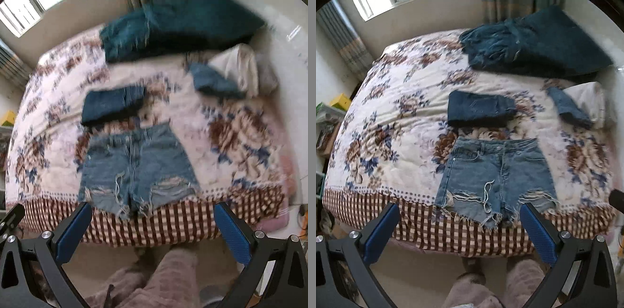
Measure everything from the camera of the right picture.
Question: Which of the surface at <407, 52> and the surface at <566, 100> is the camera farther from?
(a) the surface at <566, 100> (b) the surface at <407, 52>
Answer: (b) the surface at <407, 52>

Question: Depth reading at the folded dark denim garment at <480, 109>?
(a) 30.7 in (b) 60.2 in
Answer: (a) 30.7 in

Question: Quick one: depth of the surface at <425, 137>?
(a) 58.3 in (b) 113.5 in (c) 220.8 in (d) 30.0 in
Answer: (d) 30.0 in

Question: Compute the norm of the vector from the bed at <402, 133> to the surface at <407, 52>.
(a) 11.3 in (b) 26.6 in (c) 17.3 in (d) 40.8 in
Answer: (d) 40.8 in

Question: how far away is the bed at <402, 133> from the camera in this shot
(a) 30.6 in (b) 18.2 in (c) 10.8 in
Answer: (a) 30.6 in

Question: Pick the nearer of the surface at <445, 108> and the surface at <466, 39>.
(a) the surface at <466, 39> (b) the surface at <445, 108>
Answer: (b) the surface at <445, 108>

